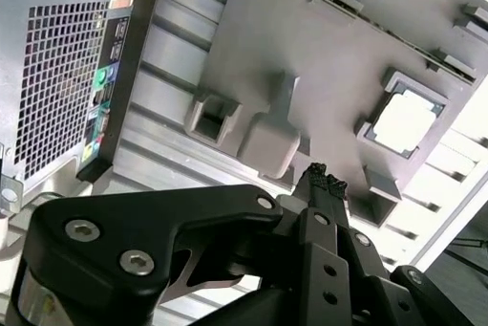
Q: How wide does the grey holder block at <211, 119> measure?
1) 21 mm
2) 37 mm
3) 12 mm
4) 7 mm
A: 2
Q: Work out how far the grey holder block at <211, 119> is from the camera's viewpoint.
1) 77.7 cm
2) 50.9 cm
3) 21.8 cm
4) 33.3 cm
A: 4
